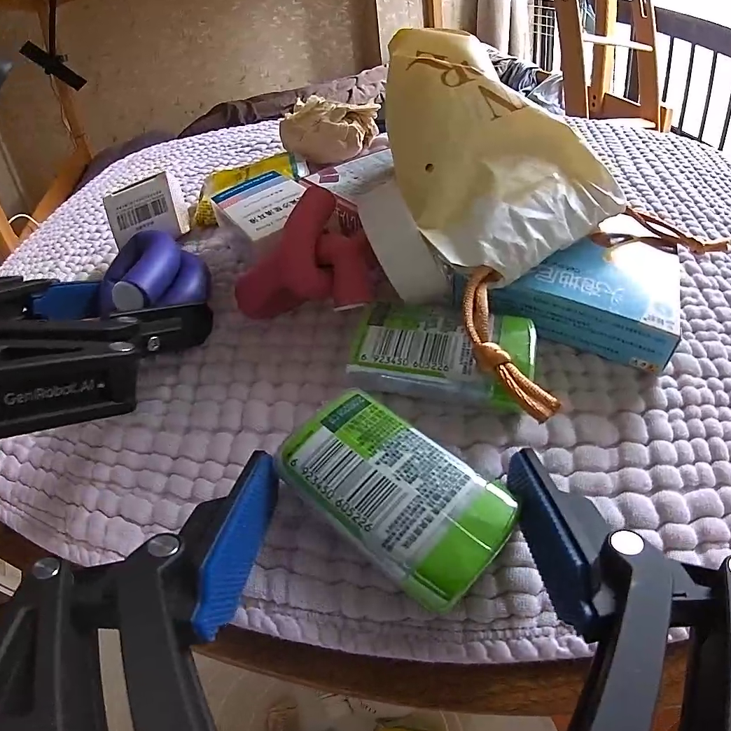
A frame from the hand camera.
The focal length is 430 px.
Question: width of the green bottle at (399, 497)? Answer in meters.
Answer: About 0.034m

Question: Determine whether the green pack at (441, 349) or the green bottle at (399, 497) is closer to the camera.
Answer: The green bottle

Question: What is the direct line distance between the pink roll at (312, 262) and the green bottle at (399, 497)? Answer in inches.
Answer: About 3.7in

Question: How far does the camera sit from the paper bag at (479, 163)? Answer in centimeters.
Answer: About 14.7cm

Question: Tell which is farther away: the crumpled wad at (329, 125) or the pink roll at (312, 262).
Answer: The crumpled wad

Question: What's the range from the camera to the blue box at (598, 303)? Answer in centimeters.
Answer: About 14.5cm

